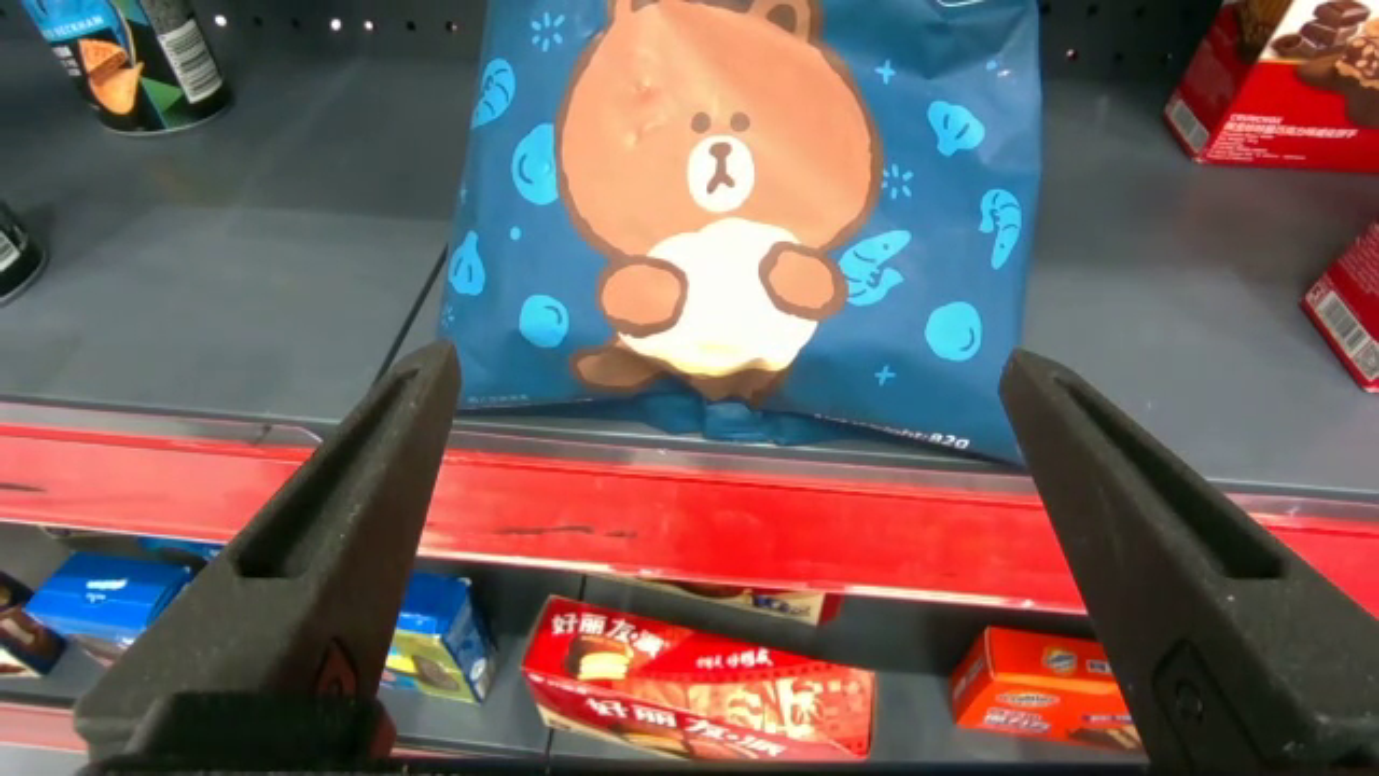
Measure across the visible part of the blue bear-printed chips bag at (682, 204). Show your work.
Physical span ≈ 16.4 cm
Edges: (463, 189), (1028, 230)
Span in pixels = √((1028 − 463)² + (230 − 189)²) = 566 px
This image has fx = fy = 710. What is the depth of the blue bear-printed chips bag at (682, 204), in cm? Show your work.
Distance = focal length × physical span / span in pixels = 710 × 16.4 / 566 = 20.6 cm
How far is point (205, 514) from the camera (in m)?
0.260
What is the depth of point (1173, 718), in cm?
7.9
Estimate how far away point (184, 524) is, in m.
0.264
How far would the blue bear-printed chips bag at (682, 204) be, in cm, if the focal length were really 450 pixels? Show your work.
Distance = focal length × physical span / span in pixels = 450 × 16.4 / 566 = 13.0 cm
